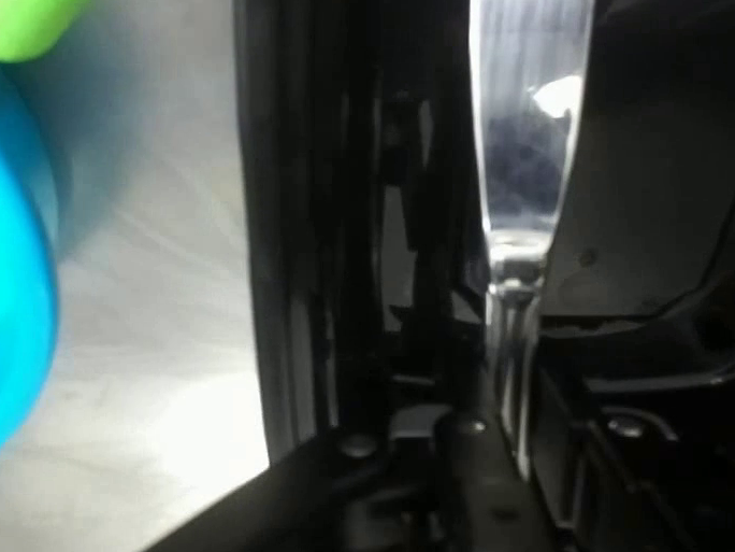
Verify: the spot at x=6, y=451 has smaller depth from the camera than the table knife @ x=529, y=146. no
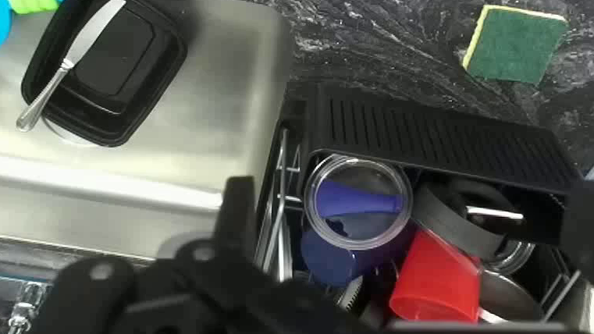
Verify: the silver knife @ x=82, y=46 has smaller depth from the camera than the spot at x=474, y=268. no
